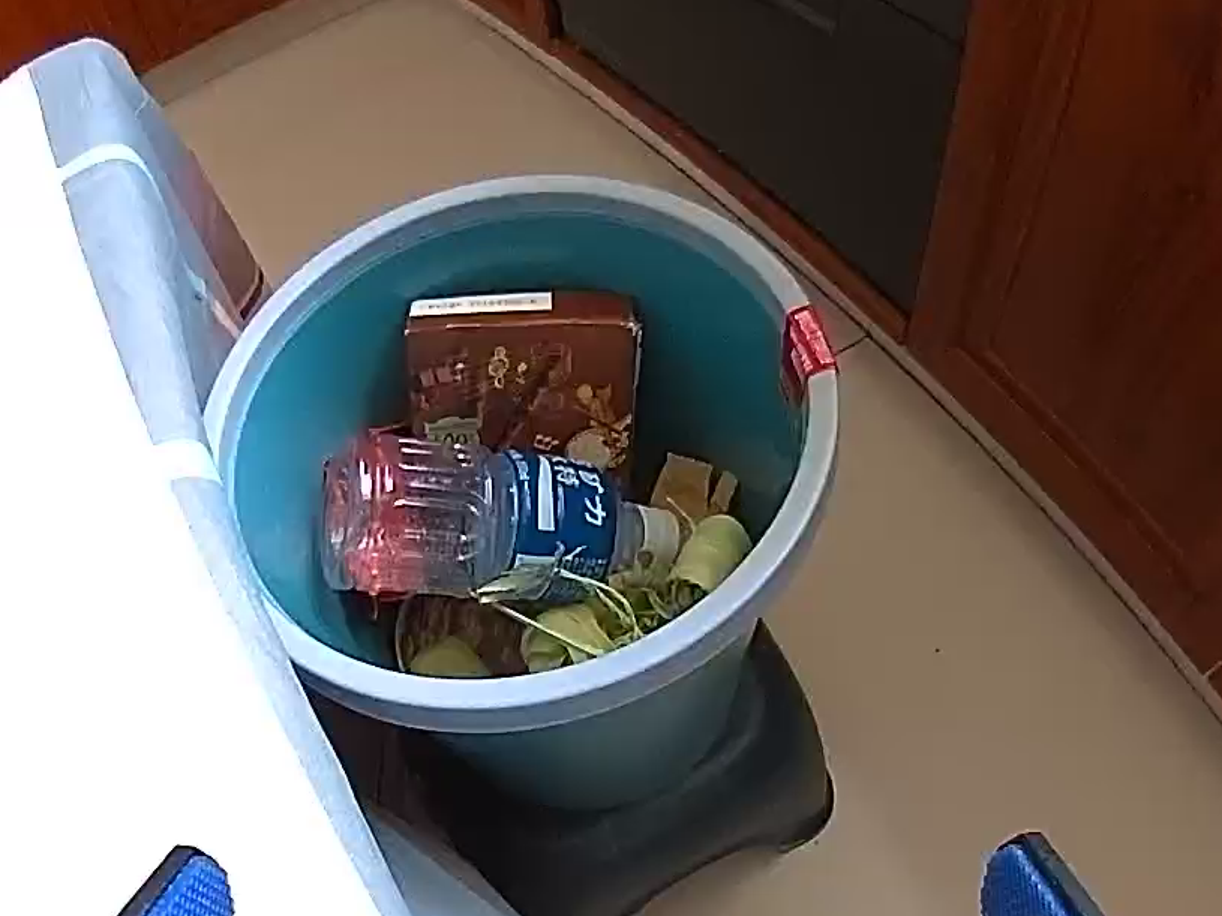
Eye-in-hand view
camera range to the teal bin at (474, 233) ... 15 inches
the plastic bottle at (416, 517) measured length ... 6 inches
camera range to the brown box at (500, 369) ... 16 inches
